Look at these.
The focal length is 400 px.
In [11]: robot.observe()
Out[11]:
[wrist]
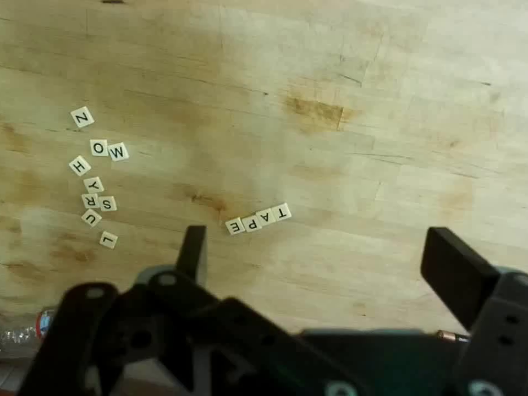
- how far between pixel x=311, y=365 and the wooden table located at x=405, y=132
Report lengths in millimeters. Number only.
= 375
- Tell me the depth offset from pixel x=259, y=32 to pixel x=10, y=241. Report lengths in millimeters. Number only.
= 127
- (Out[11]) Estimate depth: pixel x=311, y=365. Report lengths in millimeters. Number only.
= 75
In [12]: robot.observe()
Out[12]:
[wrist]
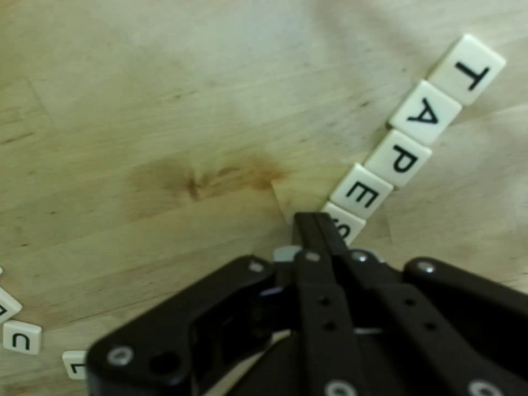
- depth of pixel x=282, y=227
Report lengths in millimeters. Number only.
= 178
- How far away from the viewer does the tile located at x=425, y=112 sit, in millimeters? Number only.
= 153
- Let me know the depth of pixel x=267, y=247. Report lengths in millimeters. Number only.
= 183
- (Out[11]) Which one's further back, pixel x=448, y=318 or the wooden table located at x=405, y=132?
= pixel x=448, y=318
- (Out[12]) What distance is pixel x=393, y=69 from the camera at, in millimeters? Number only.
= 148
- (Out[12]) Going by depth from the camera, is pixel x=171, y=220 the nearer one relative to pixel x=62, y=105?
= Nope
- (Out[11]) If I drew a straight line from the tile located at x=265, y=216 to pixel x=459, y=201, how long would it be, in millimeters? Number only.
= 208
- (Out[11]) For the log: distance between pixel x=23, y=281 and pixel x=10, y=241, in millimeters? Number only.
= 66
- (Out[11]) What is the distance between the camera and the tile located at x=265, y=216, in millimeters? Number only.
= 465
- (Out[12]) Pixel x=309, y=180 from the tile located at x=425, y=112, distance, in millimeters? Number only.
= 50
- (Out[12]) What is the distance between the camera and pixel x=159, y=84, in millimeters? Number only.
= 149
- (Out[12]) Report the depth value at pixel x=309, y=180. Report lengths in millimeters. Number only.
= 168
